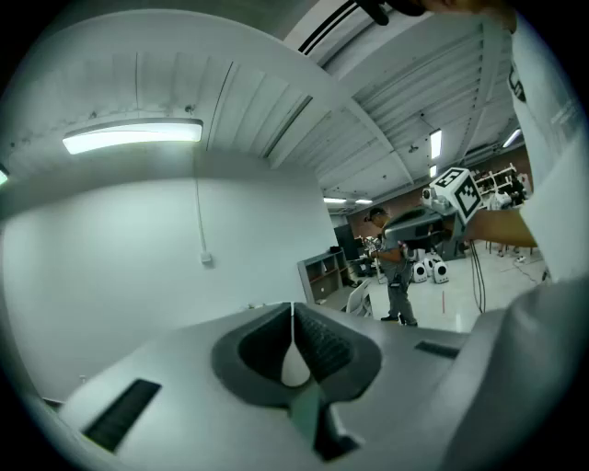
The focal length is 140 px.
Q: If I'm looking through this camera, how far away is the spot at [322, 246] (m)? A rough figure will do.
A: 2.04 metres
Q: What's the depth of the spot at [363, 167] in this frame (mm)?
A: 2783 millimetres
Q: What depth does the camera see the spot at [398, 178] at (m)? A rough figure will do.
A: 3.80 metres
